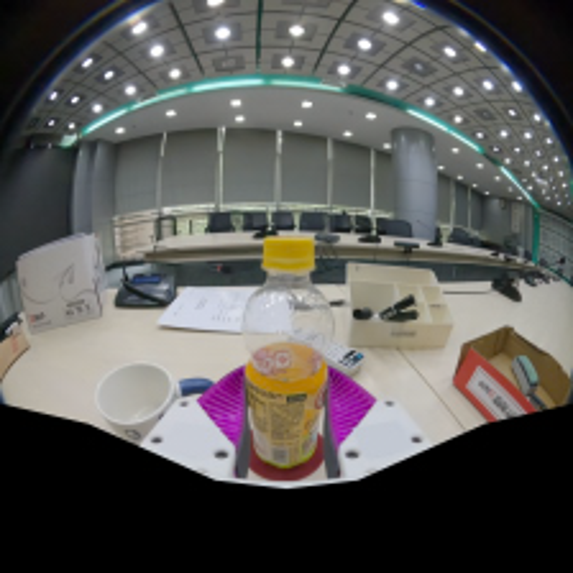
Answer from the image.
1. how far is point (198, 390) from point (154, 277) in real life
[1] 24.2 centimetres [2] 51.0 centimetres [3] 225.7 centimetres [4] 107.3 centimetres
[2] 51.0 centimetres
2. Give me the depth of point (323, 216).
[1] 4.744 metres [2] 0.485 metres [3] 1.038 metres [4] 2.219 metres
[1] 4.744 metres
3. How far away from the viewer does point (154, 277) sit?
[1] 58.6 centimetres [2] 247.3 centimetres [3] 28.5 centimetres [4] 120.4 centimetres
[1] 58.6 centimetres
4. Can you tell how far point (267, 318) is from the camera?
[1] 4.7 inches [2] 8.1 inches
[1] 4.7 inches
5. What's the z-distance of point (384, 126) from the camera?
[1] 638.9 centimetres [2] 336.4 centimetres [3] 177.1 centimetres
[2] 336.4 centimetres
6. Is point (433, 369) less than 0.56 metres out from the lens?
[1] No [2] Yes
[2] Yes
